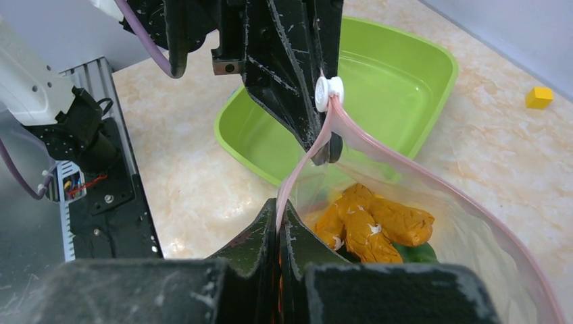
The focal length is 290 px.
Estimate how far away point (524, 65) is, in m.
0.55
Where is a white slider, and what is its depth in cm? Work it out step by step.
Location: (329, 88)
Endpoints: (315, 94), (343, 94)
Apparent size = 343 − 315 = 28 px
Real size ≈ 1.3 cm
Distance from the camera = focal length × real size / apparent size = 290 × 1.3 / 28 = 13.5 cm
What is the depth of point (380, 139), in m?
0.48
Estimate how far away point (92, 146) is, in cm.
44.9
